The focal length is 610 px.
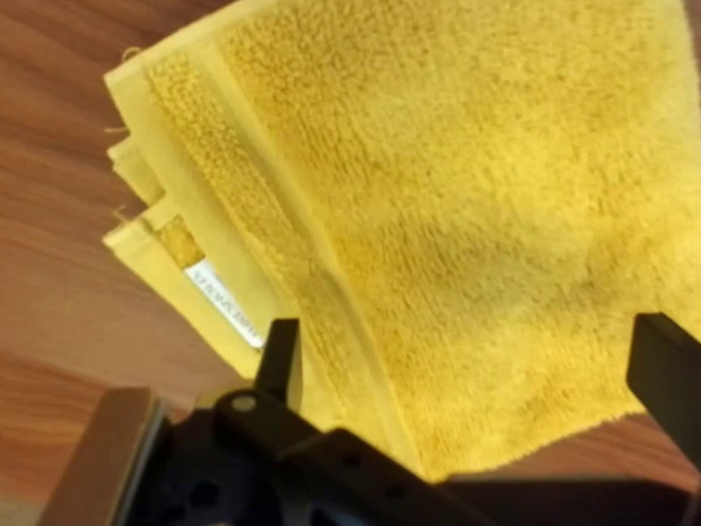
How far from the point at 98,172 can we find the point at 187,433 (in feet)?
0.430

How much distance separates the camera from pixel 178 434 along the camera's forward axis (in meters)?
0.113

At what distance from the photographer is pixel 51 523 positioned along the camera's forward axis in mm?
85

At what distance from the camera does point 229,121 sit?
0.173 m

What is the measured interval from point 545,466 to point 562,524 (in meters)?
0.196

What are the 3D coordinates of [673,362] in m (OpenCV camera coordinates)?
(0.075, 0.023, 0.139)

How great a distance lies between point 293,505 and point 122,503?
2.5 centimetres

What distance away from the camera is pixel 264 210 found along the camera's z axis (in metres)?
0.181

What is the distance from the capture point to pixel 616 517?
87 millimetres

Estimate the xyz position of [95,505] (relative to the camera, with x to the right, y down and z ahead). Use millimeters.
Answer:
(-37, 35, 88)

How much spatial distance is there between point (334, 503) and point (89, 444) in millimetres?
45

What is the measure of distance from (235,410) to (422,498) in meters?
0.043

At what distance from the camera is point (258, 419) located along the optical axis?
0.360 feet

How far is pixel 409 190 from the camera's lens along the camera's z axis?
0.594ft

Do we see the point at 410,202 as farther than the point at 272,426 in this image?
Yes

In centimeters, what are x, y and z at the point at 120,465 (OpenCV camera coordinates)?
(-3.6, 3.2, 9.7)

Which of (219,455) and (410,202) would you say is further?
(410,202)

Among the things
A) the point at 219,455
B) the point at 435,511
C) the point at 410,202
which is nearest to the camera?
the point at 435,511

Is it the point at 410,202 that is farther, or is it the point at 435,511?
the point at 410,202

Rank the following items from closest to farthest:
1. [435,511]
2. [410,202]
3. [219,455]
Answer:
[435,511]
[219,455]
[410,202]

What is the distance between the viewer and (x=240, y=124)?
173mm

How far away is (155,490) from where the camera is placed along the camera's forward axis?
105 millimetres

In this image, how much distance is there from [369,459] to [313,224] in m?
0.101
